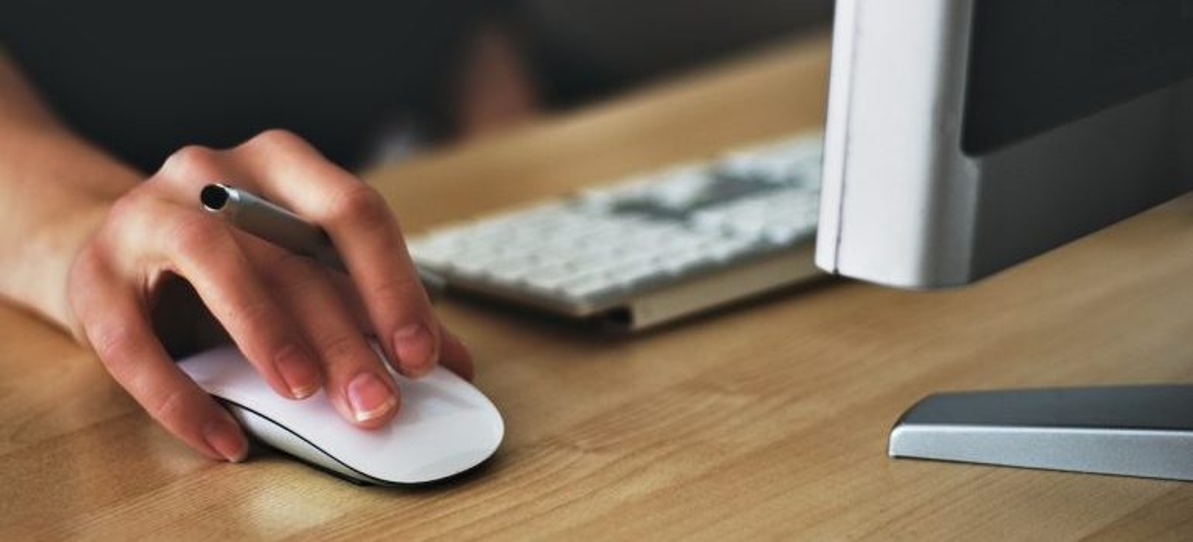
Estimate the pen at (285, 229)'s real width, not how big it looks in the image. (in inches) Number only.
0.4
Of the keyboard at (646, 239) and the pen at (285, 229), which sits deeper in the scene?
keyboard
